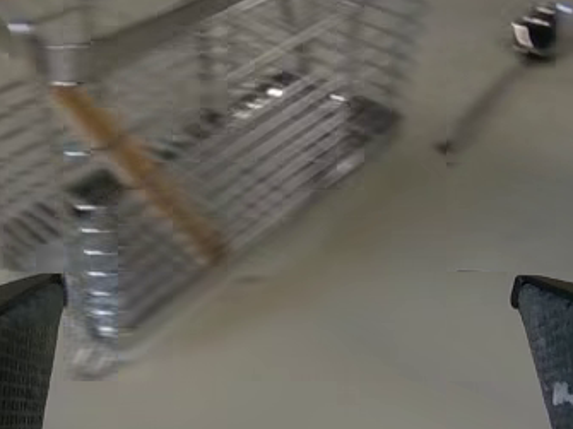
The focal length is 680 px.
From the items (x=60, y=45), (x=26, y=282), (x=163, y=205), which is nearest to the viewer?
(x=26, y=282)

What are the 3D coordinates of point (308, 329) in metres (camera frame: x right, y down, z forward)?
(0.009, 0.047, 0.278)

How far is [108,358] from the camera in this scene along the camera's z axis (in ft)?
0.850

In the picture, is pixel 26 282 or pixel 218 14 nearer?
pixel 26 282

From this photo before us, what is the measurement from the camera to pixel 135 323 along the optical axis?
27.1cm

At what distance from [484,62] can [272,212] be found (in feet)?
0.682

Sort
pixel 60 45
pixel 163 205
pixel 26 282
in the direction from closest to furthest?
pixel 26 282, pixel 60 45, pixel 163 205

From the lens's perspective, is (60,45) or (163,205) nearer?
(60,45)

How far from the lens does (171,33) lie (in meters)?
0.196

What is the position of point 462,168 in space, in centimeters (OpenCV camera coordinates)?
(9.1, -2.4, 36.4)

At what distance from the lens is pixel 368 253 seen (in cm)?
31.2

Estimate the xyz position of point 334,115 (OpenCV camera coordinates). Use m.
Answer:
(0.024, -0.050, 0.353)

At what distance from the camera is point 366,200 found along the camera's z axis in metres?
0.339

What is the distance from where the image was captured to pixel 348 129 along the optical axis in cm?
35.4

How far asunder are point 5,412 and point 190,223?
0.633 feet

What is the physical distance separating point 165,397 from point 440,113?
239 millimetres

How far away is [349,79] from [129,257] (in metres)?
0.152

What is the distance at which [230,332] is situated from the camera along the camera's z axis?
10.80 inches

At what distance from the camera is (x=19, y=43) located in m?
0.175

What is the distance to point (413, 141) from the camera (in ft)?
1.241

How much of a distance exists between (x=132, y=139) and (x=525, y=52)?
31.3 centimetres

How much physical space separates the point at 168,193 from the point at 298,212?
88 millimetres

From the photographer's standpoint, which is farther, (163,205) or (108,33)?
(163,205)
